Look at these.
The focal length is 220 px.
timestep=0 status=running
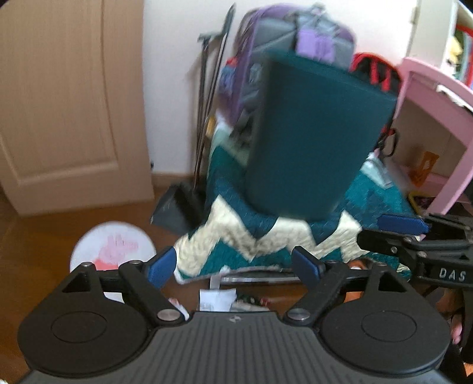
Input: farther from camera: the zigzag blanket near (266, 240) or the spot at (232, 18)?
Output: The spot at (232, 18) sits farther back.
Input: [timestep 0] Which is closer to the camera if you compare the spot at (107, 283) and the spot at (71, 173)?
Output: The spot at (107, 283) sits closer.
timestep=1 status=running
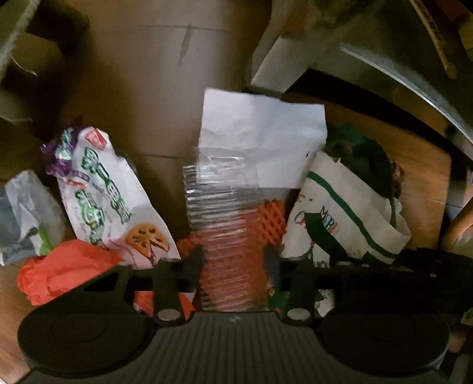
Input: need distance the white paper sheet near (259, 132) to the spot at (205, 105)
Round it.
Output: I'd say 6 centimeters.
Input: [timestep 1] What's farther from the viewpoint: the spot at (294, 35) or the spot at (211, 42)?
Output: The spot at (211, 42) is the farther one.
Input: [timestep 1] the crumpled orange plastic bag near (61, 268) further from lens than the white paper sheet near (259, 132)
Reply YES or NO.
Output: NO
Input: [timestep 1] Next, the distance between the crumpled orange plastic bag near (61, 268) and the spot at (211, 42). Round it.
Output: 25 centimeters or so.
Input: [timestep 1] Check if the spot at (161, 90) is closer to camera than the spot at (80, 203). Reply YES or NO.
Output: NO
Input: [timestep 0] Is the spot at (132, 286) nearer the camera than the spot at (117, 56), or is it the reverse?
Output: The spot at (132, 286) is closer.
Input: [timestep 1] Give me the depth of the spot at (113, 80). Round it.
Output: About 17 centimeters.
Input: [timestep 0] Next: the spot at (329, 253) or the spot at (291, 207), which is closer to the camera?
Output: The spot at (291, 207) is nearer the lens.
